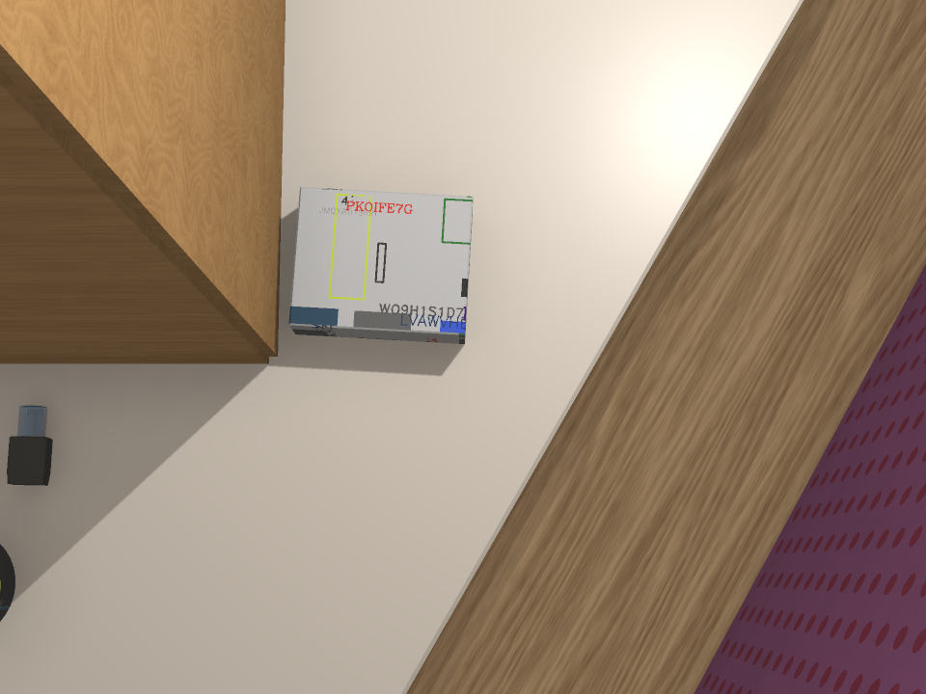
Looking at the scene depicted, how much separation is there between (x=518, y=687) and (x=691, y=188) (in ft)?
2.660

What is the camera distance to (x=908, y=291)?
143.0cm

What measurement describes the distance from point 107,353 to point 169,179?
22.8 cm

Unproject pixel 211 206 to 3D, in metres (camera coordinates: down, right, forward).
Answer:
(-0.051, -0.092, 0.491)

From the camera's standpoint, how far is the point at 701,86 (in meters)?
0.685

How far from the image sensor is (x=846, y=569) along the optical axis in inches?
42.16

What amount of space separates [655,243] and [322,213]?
6.52 inches

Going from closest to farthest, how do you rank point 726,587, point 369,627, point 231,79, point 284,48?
point 231,79
point 369,627
point 284,48
point 726,587

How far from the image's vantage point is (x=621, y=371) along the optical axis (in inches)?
55.78

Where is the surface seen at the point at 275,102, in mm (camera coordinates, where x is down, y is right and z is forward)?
(-119, -91, 655)

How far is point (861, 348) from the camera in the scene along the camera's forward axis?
1.420 meters

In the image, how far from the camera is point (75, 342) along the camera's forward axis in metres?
0.600

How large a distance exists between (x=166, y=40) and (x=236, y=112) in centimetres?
12.8

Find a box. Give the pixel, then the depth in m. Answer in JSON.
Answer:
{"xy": [381, 265], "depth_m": 0.642}

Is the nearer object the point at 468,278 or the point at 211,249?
the point at 211,249

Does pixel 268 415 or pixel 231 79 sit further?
pixel 268 415

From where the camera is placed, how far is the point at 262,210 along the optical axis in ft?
2.016

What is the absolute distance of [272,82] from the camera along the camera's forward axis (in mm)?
645
